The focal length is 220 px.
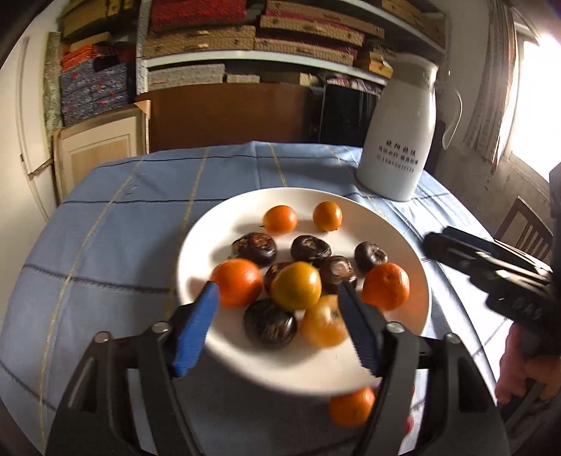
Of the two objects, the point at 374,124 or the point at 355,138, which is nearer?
the point at 374,124

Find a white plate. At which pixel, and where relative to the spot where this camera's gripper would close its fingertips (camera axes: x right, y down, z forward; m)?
(217, 225), offset (-0.066, -0.042, 0.104)

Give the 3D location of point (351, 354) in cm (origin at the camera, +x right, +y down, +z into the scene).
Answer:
(6.2, 10.3, 15.1)

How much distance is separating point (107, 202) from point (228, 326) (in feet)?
1.020

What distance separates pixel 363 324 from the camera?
0.079 meters

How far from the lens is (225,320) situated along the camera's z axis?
166 millimetres

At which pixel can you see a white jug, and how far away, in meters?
(398, 140), 0.320 meters

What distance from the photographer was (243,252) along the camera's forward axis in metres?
0.208

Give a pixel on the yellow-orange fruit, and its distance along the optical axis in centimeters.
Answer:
[296,286], 14.5 centimeters

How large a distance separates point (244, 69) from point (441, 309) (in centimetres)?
121.0

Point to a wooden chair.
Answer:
[532, 220]

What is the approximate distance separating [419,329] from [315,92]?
113.3 centimetres

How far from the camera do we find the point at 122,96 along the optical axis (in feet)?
2.451

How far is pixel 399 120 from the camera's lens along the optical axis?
306mm

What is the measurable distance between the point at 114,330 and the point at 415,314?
0.287 metres

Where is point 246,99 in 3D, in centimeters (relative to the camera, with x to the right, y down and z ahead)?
(-14.9, -63.9, 90.2)

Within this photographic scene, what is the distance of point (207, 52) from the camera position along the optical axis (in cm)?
70.9

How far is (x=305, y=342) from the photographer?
159 millimetres

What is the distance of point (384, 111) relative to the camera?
32.1 centimetres

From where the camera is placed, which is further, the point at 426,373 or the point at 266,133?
the point at 266,133
